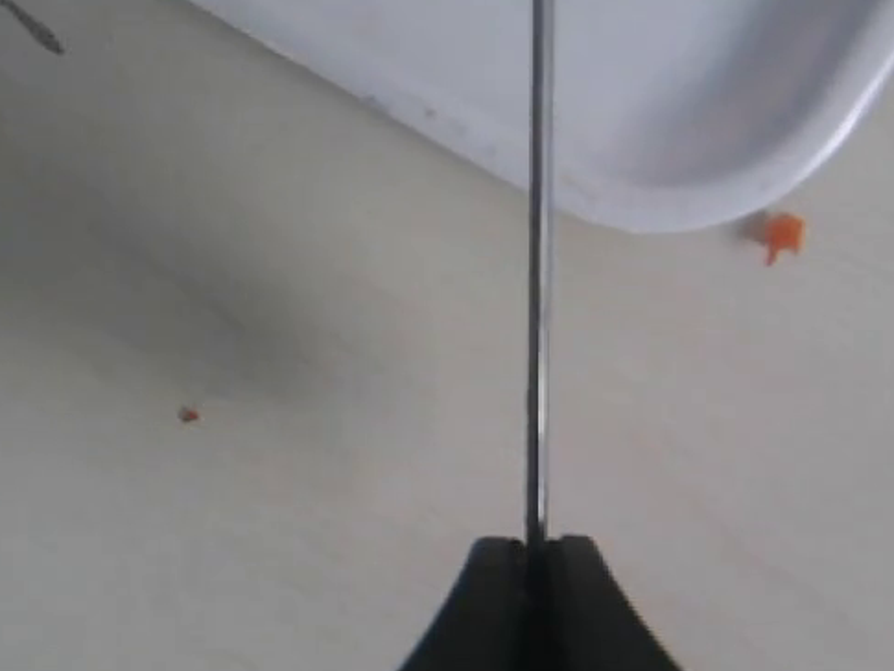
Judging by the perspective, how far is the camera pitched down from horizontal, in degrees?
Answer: 71 deg
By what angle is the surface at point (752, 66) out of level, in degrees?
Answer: 8 deg
